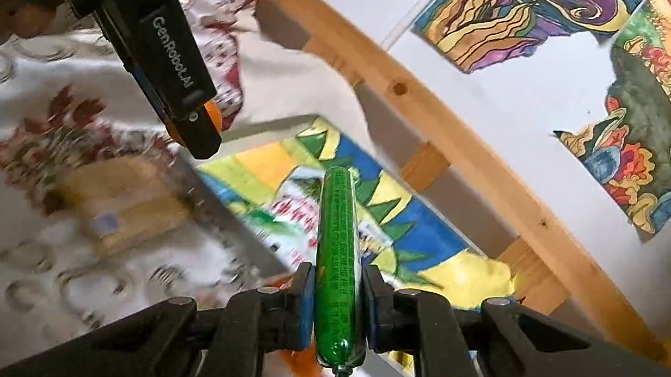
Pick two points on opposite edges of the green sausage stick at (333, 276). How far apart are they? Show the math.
True span ≈ 1.5 cm
Endpoints: (315, 276), (362, 276)
Apparent span = 362 − 315 = 47 px
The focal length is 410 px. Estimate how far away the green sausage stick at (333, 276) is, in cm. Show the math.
Depth = focal length × true span / apparent span = 410 × 1.5 / 47 = 13.1 cm
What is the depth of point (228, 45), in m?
0.481
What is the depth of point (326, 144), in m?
0.555
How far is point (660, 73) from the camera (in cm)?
47.3
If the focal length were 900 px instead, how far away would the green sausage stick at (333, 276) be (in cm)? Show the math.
Depth = focal length × true span / apparent span = 900 × 1.5 / 47 = 28.7 cm
